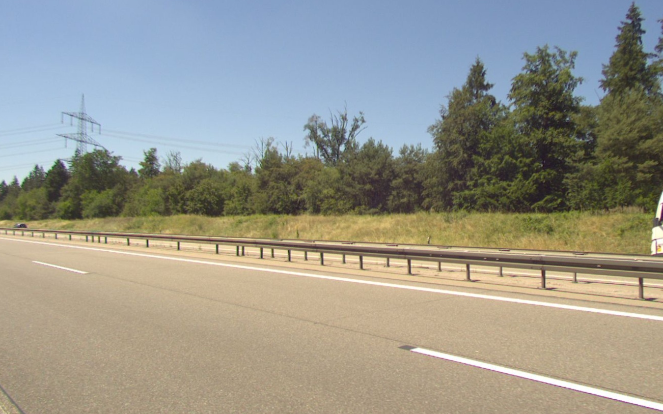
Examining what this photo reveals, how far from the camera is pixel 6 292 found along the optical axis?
36.6ft

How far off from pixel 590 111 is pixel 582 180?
67.8ft

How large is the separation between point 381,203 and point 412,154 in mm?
8347

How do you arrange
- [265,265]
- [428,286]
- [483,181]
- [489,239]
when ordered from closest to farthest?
[428,286]
[265,265]
[489,239]
[483,181]

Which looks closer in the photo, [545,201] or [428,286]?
[428,286]

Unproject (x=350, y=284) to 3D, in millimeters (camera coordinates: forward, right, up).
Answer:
(11884, 453, -1769)

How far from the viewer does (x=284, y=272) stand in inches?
585

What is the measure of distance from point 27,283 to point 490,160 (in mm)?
46424

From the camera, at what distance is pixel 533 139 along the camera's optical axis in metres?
50.1

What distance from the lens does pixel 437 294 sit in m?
10.0

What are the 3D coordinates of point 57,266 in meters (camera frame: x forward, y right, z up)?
(17.67, -9.06, -1.94)

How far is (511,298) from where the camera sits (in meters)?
9.47

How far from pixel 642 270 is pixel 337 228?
42.9 metres

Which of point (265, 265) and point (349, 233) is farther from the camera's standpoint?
point (349, 233)

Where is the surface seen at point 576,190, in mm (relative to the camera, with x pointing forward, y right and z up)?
(49229, 24605, 1580)

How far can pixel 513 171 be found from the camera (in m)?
50.2

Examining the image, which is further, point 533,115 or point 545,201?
point 533,115

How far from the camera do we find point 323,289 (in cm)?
1122

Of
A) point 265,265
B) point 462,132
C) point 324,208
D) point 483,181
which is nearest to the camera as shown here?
point 265,265

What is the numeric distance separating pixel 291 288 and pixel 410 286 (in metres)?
2.66

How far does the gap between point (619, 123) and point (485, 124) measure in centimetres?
1333

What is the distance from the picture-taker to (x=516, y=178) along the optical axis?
50.0 meters

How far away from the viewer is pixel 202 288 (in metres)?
11.5
